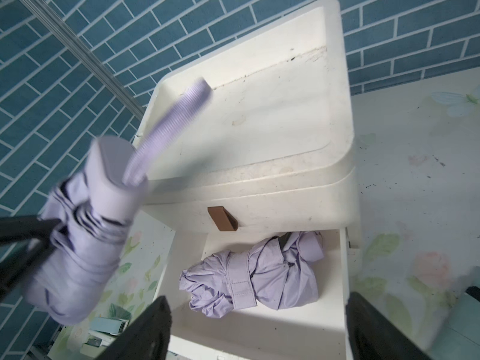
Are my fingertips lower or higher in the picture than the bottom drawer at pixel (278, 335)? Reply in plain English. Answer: The fingertips are higher in the picture.
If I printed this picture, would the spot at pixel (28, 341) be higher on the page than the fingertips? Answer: No.
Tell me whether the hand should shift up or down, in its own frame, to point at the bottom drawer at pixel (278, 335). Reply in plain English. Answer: To aim directly at the bottom drawer at pixel (278, 335), the end effector must shift, in its own frame, down.
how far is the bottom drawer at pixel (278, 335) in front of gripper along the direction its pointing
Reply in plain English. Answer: Along where the gripper points, the separation between its tips and the bottom drawer at pixel (278, 335) is 8.4 centimetres.
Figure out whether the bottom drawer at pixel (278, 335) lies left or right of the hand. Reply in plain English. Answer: From the hand's current position, the bottom drawer at pixel (278, 335) is to the right.
